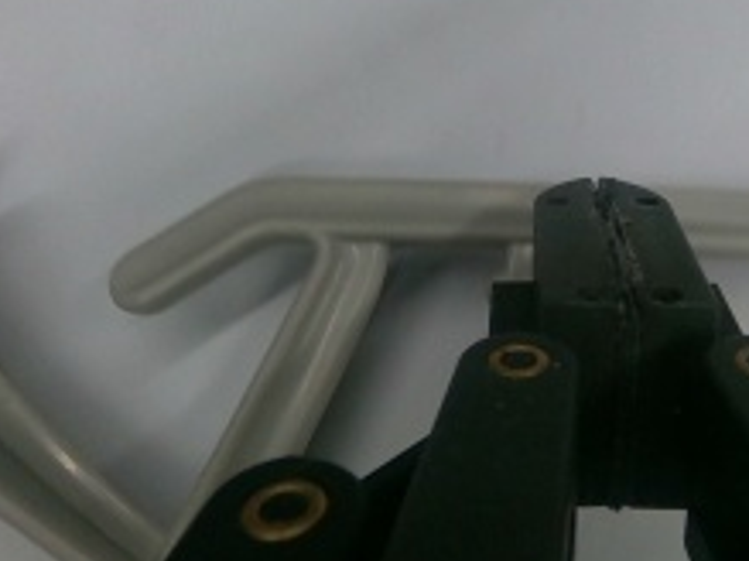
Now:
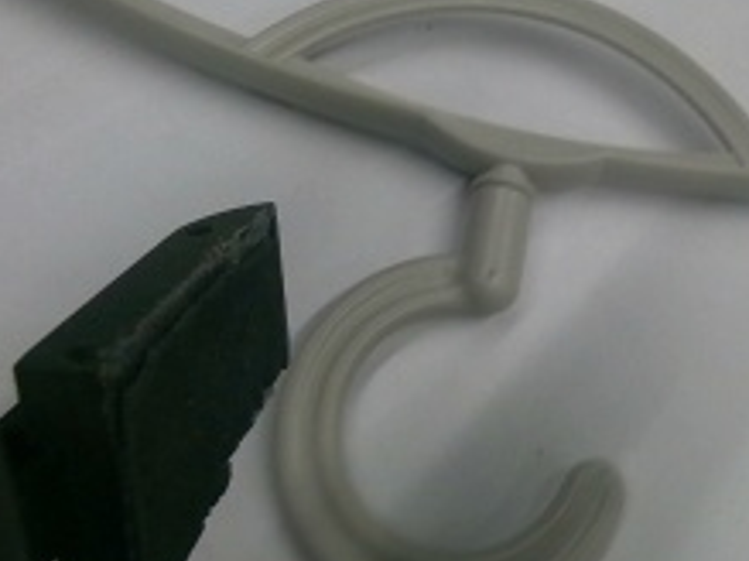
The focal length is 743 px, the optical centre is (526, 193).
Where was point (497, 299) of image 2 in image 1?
out of view
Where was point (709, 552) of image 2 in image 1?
out of view
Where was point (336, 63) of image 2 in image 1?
out of view
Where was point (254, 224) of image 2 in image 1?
on the gripper
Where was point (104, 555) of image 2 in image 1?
on the gripper
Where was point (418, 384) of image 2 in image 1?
out of view
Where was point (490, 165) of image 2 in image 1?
out of view
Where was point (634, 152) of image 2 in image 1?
out of view
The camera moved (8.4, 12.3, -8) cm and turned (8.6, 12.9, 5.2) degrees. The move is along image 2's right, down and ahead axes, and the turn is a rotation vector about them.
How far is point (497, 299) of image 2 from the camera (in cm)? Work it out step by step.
Same point in image 1: out of view, so can't triangulate
Estimated depth ~ 15.2 cm
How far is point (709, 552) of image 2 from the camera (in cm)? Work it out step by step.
Same point in image 1: out of view, so can't triangulate
Estimated depth ~ 13.5 cm
